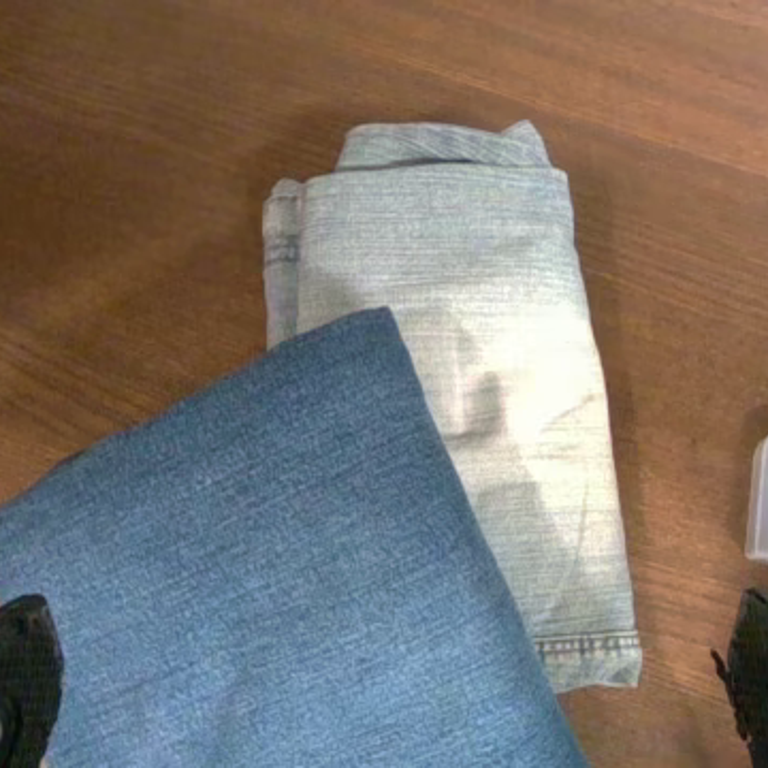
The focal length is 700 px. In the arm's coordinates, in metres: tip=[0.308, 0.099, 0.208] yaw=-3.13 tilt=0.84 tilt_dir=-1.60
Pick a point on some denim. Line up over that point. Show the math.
Denim: at (250, 547)
Spot straight below the gripper: (375, 652)
Gap right in the picture ≈ -0.043 m
Gap up in the picture ≈ 0.032 m
Picture right, in the arm's axes = (cos(yaw), sin(yaw)) = (cos(-3.13), sin(-3.13)) = (-1.000, -0.012)
Picture up, in the arm's axes = (-sin(yaw), cos(yaw)) = (0.012, -1.000)
Move = gap right · picture right + gap up · picture up = -0.043 · (-1.000, -0.012) + 0.032 · (0.012, -1.000) = (0.043, -0.031) m
Goal = tip + move = (0.308, 0.099) + (0.043, -0.031) = (0.351, 0.068) m
Distance to move = √(0.043² + (-0.031)²) = 0.053 m
Lined up before moving (within 0.02 m)? 0.053 ≥ 0.02, so no
